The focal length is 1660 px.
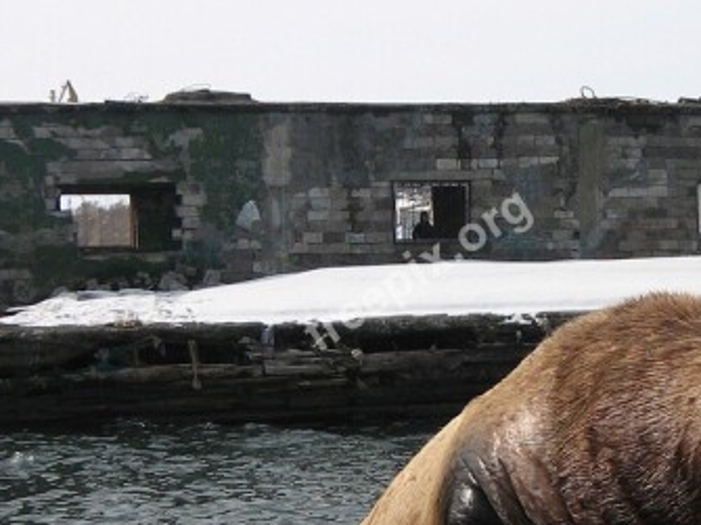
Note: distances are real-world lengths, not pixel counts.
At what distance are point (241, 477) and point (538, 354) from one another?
9992mm

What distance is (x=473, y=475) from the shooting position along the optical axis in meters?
4.77

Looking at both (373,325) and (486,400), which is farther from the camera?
(373,325)

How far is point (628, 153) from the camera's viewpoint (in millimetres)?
25882

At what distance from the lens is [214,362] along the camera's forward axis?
746 inches

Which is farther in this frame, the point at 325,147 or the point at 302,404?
the point at 325,147

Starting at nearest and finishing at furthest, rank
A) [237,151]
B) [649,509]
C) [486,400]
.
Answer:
[649,509] → [486,400] → [237,151]

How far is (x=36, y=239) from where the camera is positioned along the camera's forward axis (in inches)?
991

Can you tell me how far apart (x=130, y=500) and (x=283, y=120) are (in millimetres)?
12632

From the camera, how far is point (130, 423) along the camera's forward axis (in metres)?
18.6

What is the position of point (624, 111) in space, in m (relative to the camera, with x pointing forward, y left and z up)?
(25.83, -4.28, 2.36)

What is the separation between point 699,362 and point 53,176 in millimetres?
21594

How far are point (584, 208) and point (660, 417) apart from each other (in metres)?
21.7

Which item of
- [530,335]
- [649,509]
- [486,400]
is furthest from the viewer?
[530,335]

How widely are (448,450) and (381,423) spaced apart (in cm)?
1350

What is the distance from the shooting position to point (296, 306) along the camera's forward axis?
19.9 m

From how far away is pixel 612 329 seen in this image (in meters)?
4.86

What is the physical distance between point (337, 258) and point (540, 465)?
69.0 ft

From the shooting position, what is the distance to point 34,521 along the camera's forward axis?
42.2 feet

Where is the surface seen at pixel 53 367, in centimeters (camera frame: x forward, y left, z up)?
(1895, 333, -119)

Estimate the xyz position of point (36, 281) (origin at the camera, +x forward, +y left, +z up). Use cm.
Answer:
(2518, 466, -29)

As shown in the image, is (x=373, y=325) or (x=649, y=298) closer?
(x=649, y=298)

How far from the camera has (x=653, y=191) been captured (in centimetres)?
2593
